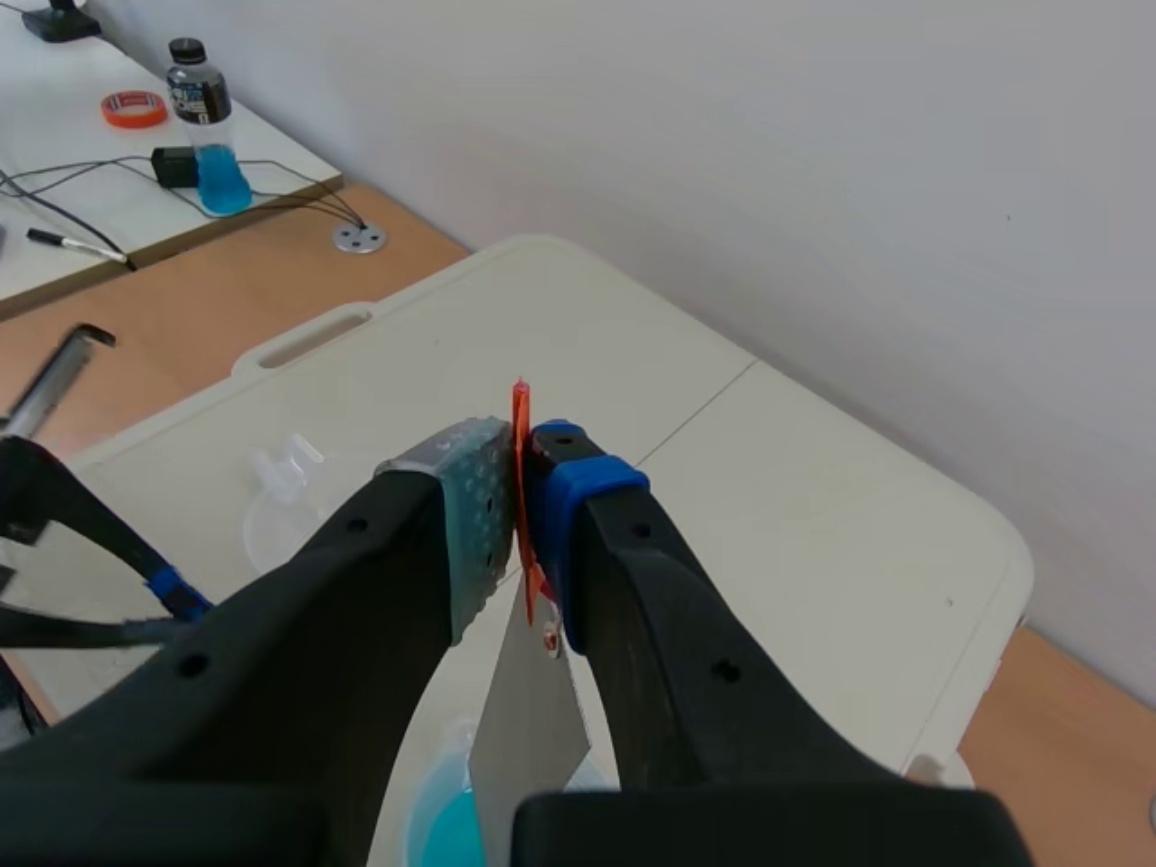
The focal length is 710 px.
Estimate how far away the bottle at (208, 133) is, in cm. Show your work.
True size ≈ 22.6 cm
Endpoints: (185, 39), (229, 214)
Apparent size = √((229 − 185)² + (214 − 39)²) = 180 px
Distance from the camera = focal length × true size ÷ apparent size = 710 × 22.6 ÷ 180 = 89.1 cm
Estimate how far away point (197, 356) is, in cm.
83.2
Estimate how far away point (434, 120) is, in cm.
92.8
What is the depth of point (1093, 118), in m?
0.479
